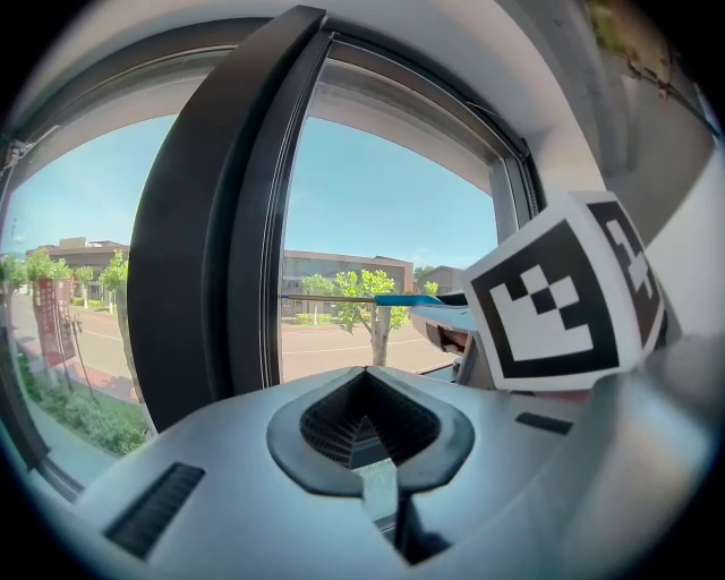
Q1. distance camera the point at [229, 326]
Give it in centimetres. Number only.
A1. 13.7

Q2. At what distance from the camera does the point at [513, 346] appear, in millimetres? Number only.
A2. 57

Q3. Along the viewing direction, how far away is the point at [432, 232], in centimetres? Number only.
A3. 48.8

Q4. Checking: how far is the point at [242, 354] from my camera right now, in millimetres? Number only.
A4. 142

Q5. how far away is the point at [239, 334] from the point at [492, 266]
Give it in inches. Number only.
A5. 7.8

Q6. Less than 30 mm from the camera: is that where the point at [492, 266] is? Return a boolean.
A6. false

